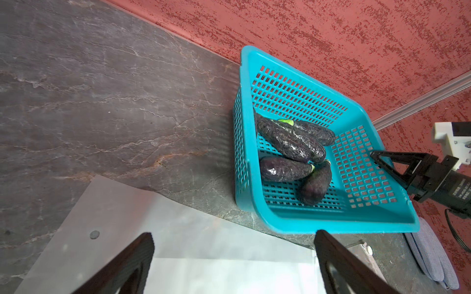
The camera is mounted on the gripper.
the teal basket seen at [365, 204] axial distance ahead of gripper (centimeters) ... 19.5
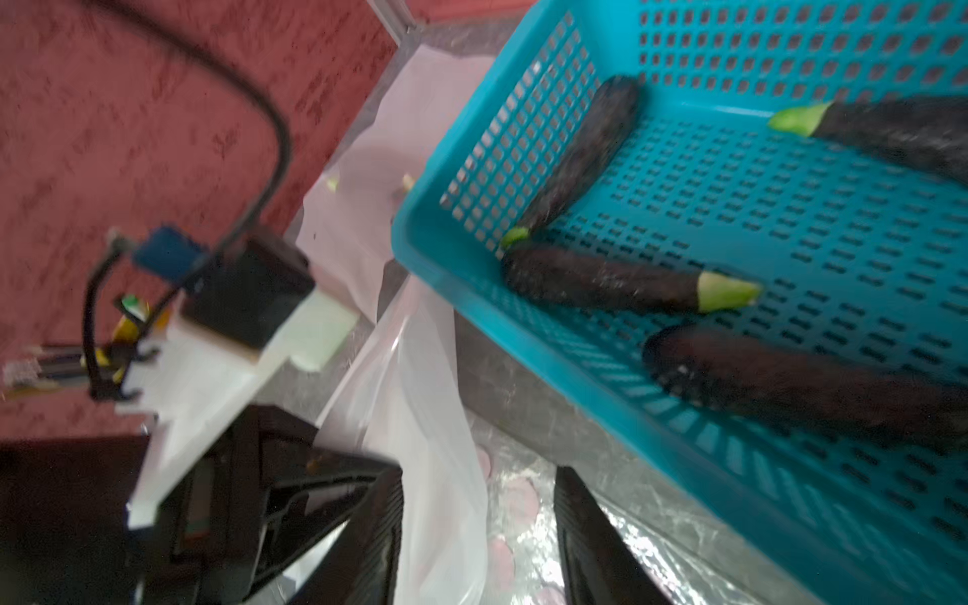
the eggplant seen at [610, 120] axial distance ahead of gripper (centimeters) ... 22.2
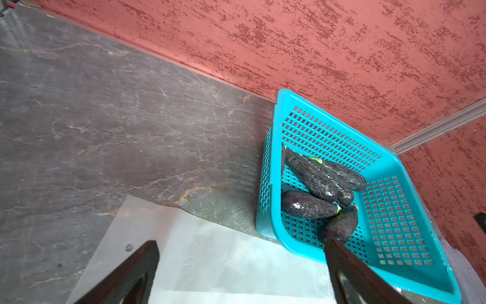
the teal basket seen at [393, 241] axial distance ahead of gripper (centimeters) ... 16.4
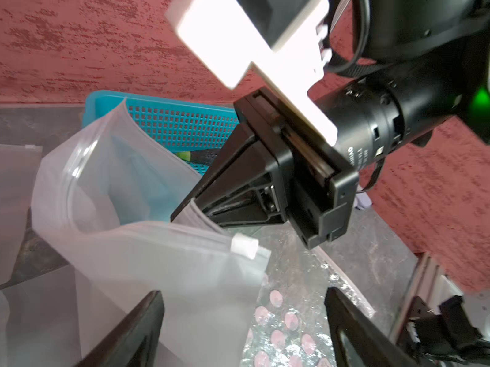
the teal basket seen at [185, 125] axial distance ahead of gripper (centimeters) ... 38.7
